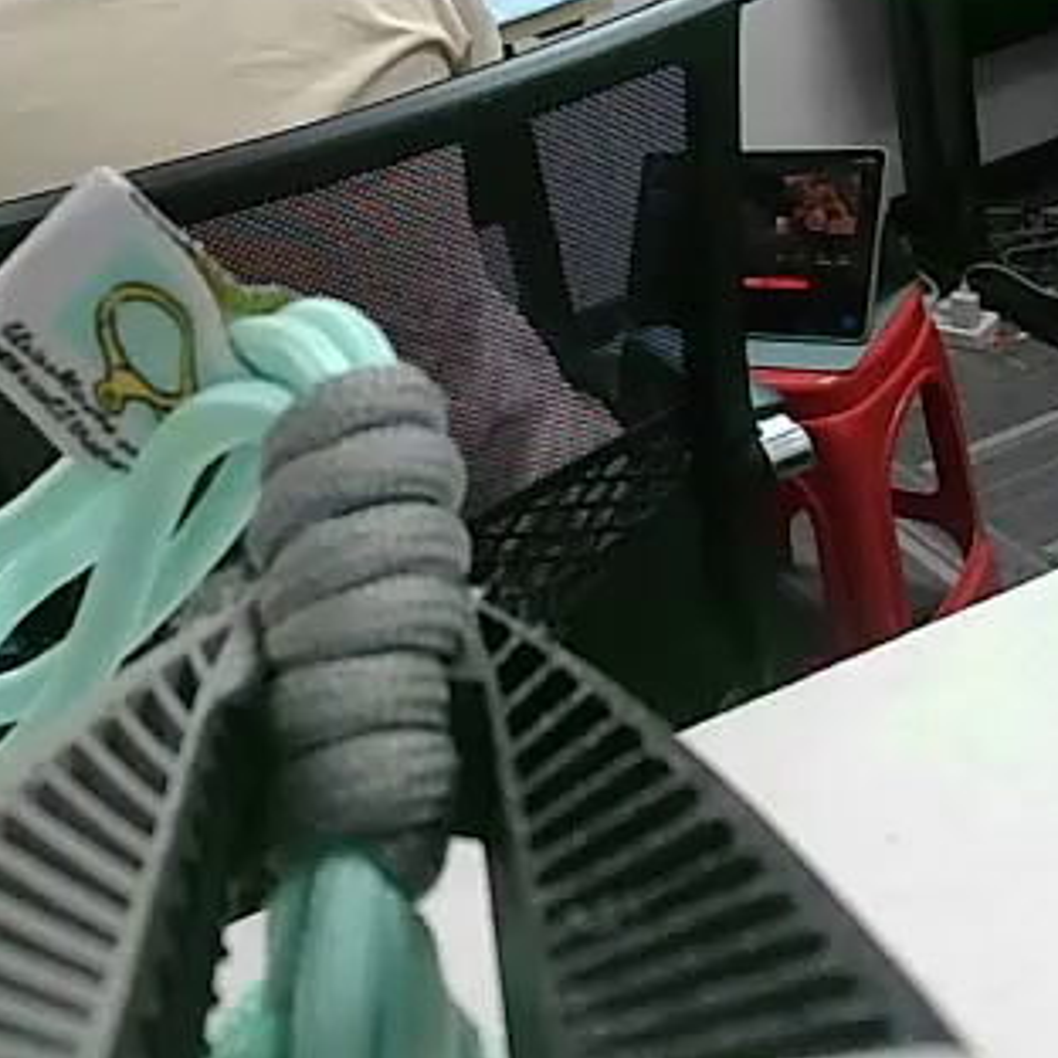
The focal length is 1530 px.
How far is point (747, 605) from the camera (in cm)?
97.2
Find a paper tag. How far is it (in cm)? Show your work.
Position in the image: (100, 327)
Opposite edges: (31, 418), (192, 243)
Size in the image = √((192 - 31)² + (418 - 243)²) = 238 px
Actual size ≈ 2.7 cm
Depth = focal length · actual size / size in the image = 1530 · 2.7 / 238 = 17.4 cm
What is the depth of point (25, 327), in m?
0.162
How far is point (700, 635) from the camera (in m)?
0.963
